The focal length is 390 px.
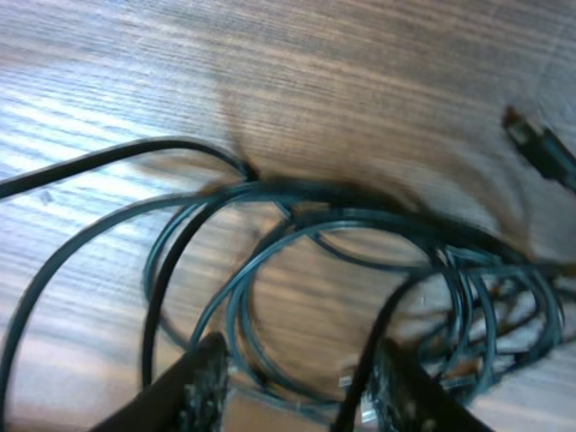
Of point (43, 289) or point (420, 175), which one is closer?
point (420, 175)

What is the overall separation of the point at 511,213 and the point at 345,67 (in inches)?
3.13

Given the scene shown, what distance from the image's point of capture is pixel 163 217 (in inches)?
5.89

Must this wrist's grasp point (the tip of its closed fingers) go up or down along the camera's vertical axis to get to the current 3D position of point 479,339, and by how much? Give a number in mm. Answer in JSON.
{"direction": "down", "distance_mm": 21}

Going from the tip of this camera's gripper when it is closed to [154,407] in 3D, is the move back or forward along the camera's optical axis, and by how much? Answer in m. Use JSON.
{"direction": "back", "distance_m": 0.035}

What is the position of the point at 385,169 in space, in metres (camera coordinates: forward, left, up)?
(0.130, -0.033, 0.016)

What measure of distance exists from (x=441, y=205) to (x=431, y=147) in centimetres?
2.4

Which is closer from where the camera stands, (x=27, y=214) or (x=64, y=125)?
(x=64, y=125)

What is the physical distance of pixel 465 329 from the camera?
0.523ft

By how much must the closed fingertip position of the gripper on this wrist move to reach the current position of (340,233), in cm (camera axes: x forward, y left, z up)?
(5.0, -1.6, 2.8)

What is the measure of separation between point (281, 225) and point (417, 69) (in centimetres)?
6.9

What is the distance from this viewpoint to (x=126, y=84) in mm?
122

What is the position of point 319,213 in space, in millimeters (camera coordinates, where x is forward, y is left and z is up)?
(138, -11, 1)

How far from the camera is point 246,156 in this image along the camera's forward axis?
0.434 feet

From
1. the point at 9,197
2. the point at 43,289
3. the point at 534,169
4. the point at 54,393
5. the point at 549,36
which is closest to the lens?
the point at 549,36

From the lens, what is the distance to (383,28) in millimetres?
106

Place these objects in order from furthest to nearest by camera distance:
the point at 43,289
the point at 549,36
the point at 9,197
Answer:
the point at 43,289 → the point at 9,197 → the point at 549,36

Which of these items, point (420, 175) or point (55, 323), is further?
point (55, 323)

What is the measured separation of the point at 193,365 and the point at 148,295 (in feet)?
0.35

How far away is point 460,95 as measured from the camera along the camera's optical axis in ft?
0.38

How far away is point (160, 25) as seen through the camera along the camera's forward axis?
11.1 cm

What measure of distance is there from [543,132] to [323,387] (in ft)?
0.51

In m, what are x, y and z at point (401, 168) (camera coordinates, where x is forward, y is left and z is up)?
(0.130, -0.038, 0.016)

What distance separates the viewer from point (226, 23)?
109mm

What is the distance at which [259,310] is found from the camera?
172 millimetres

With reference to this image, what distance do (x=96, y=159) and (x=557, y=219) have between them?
0.17 meters

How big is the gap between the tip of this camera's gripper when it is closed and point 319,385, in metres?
0.12
